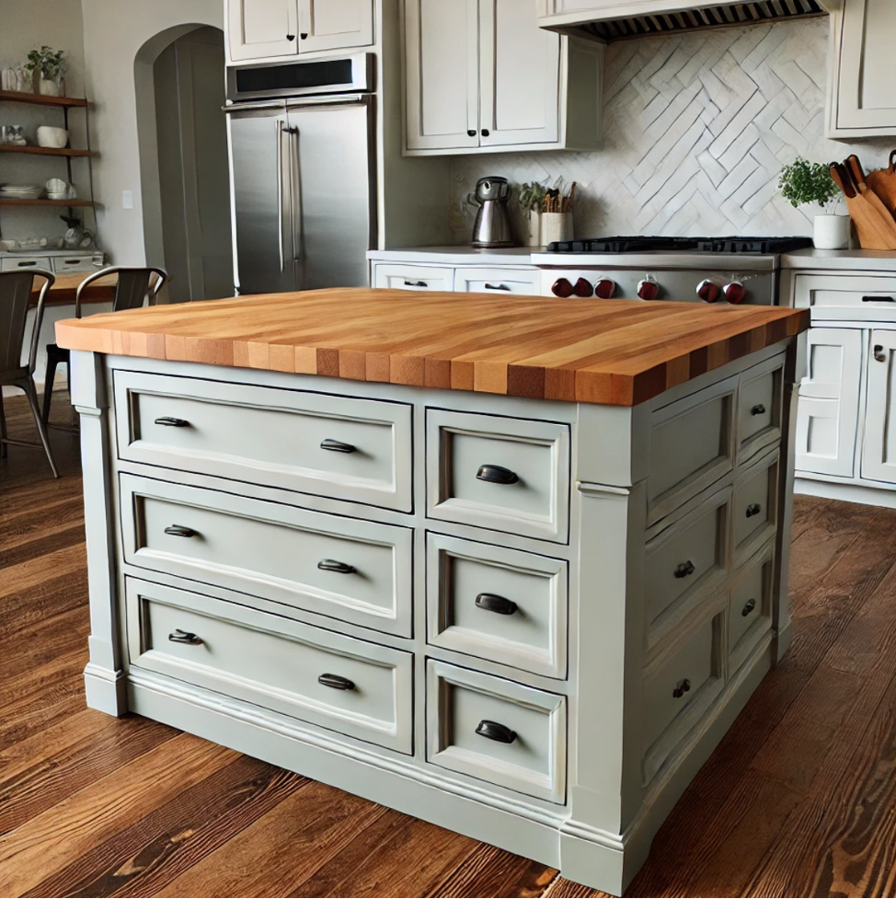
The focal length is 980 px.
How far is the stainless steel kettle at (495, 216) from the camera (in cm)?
476.2
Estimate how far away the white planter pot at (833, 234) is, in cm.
385.4
